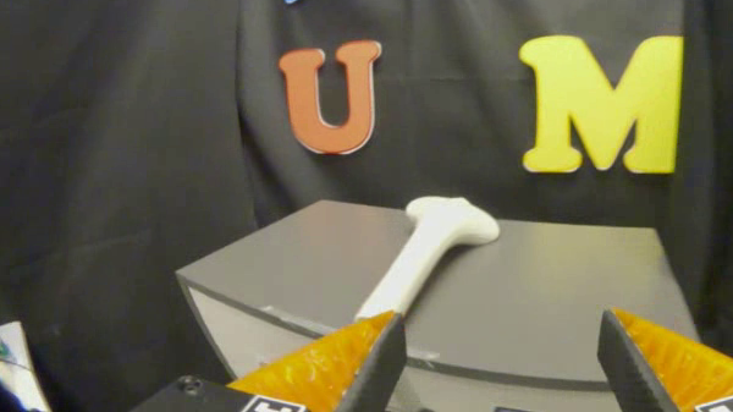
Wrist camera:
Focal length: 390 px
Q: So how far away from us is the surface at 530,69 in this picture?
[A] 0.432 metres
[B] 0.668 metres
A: B
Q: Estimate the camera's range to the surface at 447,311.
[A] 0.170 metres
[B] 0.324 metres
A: B
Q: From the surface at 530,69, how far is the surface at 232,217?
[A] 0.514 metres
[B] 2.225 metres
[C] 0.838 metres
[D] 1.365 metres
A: C
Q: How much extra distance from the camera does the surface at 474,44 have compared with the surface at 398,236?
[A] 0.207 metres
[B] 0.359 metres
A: A
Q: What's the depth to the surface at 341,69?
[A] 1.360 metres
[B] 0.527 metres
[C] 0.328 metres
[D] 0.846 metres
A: D
